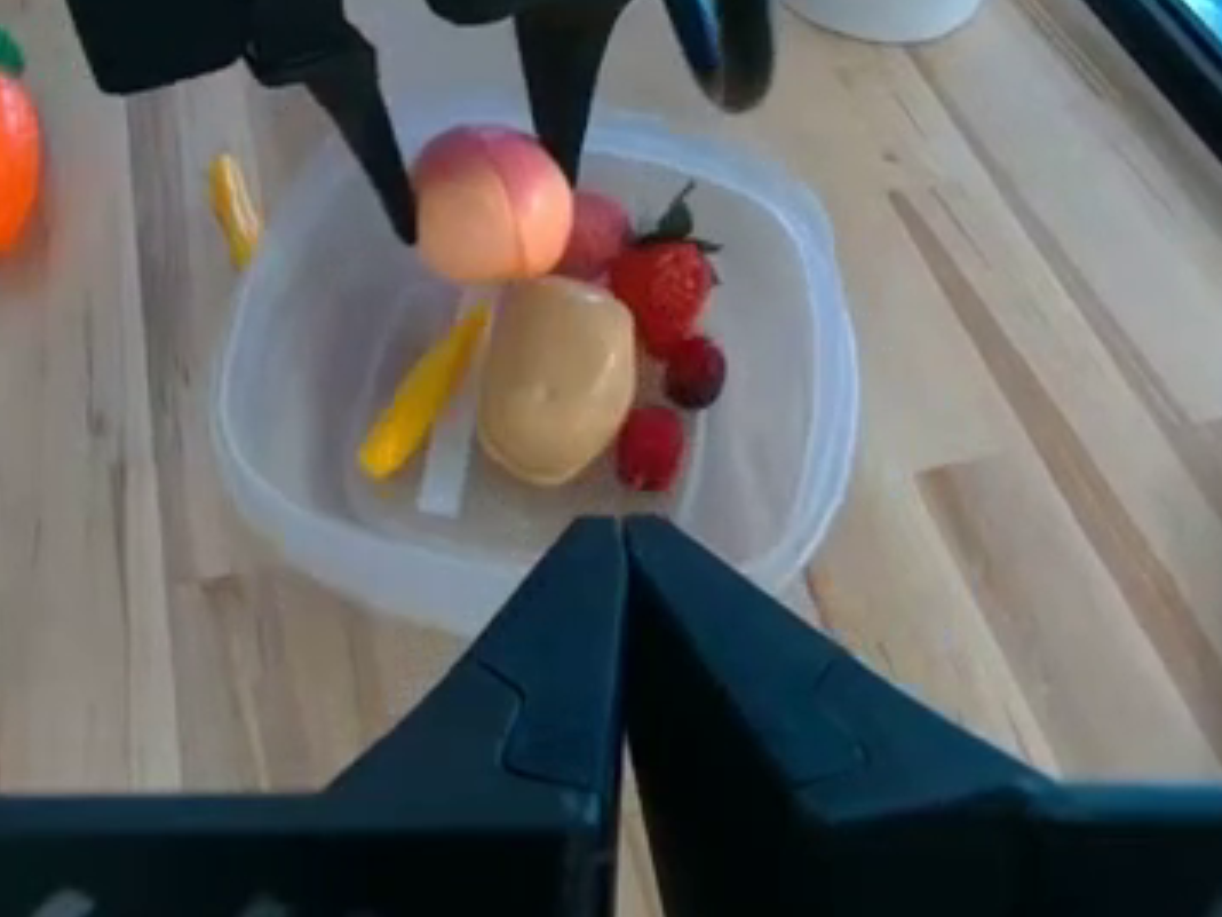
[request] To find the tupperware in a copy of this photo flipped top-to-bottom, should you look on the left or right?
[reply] left
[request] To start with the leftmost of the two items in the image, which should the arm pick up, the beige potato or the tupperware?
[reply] the tupperware
